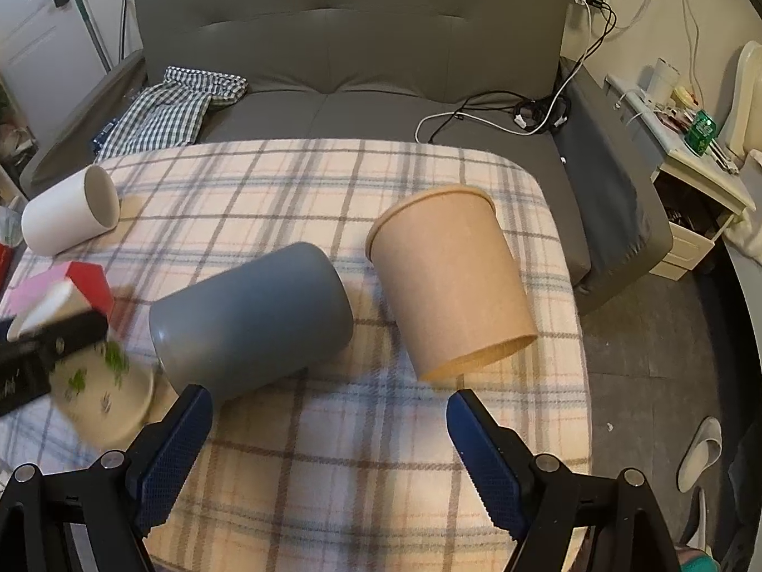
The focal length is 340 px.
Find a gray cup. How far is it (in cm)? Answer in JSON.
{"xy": [264, 318], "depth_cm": 16.7}
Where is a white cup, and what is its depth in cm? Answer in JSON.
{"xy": [79, 208], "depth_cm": 24.8}
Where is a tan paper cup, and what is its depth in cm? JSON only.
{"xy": [440, 256], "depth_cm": 16.4}
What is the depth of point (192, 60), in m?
0.74
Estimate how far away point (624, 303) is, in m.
0.73
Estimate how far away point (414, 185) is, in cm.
29.3
